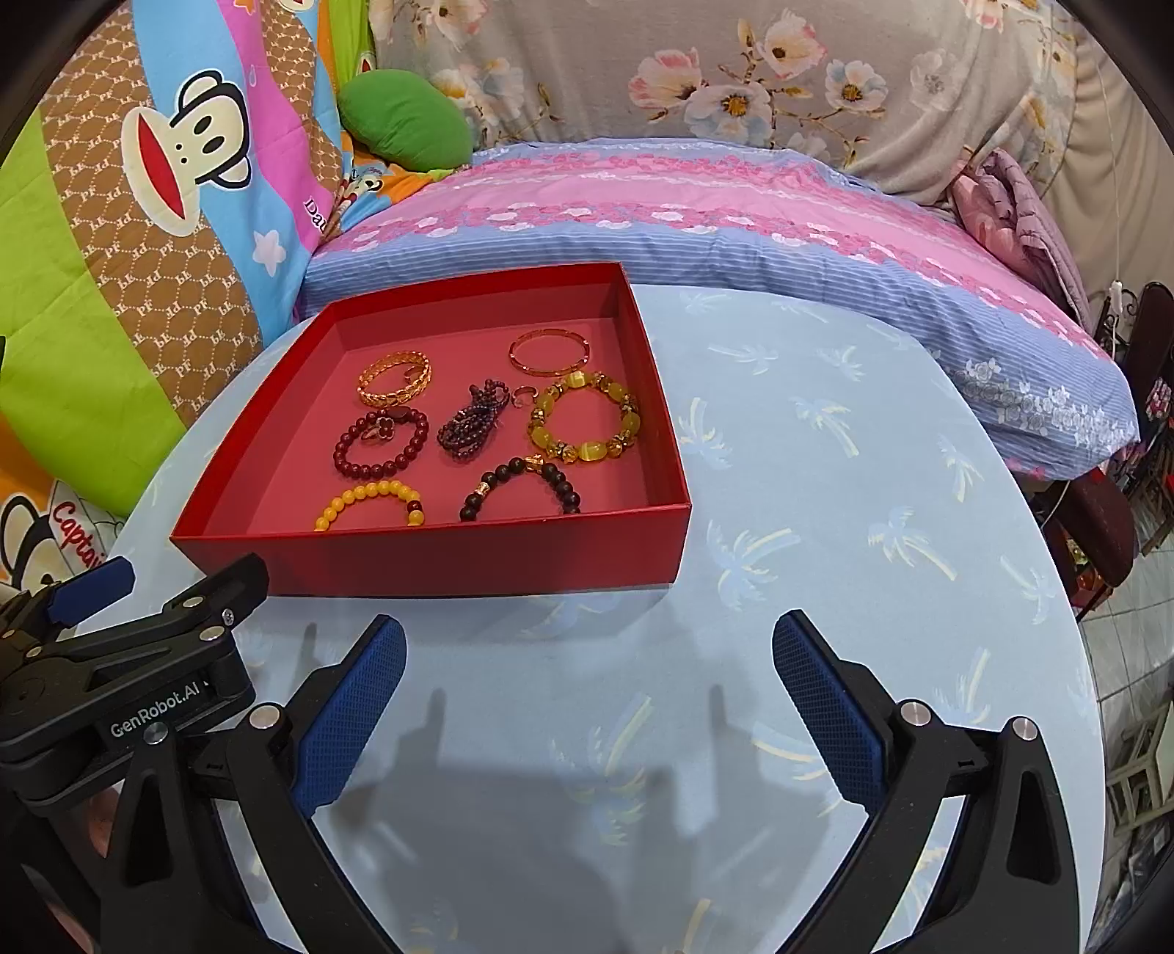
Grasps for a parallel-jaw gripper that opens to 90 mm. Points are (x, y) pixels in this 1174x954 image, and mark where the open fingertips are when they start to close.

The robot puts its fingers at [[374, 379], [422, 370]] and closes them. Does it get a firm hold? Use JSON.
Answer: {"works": false, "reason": "too_narrow"}

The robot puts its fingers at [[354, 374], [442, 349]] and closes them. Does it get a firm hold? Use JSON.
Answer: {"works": false, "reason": "slips"}

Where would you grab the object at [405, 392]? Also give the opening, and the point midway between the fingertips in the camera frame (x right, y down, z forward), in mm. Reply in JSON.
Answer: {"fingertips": [[347, 401], [442, 360]], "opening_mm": 76, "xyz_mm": [-138, -80, 296]}

